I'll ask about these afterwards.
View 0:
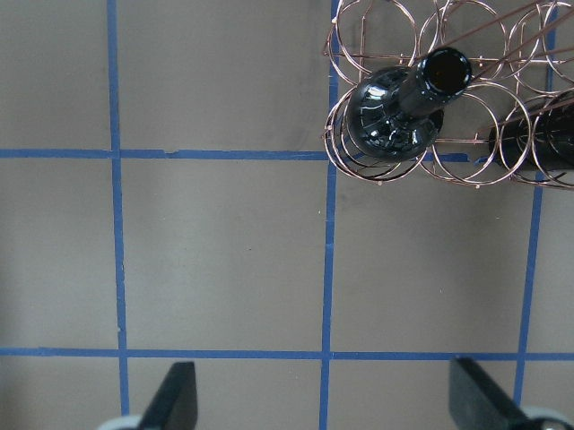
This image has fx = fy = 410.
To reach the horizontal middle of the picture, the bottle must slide left.
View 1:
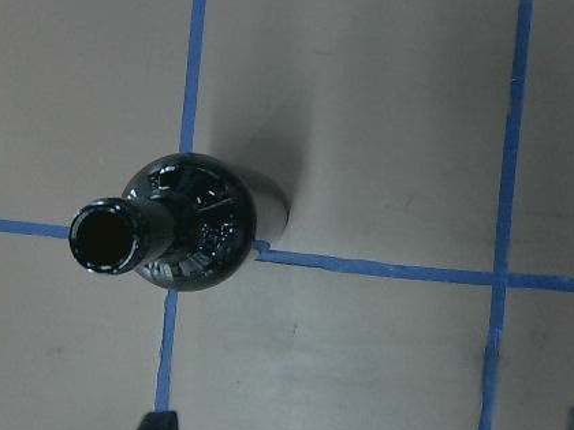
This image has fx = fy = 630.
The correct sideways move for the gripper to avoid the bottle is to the right.
